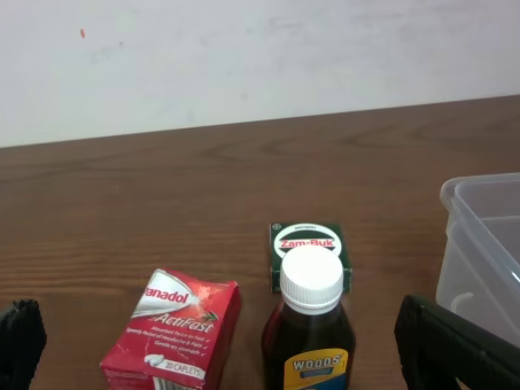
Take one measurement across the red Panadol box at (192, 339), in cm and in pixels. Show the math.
True size ≈ 7.3 cm
Endpoints: (126, 327), (229, 347)
Size in the image = √((229 − 126)² + (347 − 327)²) = 105 px
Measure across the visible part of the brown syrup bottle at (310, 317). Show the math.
True size ≈ 3.9 cm
Endpoints: (271, 317), (347, 317)
Size in the image = 347 − 271 = 76 px
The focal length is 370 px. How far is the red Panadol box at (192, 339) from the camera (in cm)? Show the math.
Distance = focal length × true size ÷ size in the image = 370 × 7.3 ÷ 105 = 25.7 cm
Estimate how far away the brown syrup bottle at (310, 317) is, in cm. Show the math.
Distance = focal length × true size ÷ size in the image = 370 × 3.9 ÷ 76 = 19.0 cm
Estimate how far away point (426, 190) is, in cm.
40.4
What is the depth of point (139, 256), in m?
0.37
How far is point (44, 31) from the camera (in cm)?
54.2
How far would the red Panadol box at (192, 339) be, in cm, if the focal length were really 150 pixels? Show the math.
Distance = focal length × true size ÷ size in the image = 150 × 7.3 ÷ 105 = 10.4 cm
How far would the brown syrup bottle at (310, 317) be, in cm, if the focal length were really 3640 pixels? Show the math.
Distance = focal length × true size ÷ size in the image = 3640 × 3.9 ÷ 76 = 186.8 cm
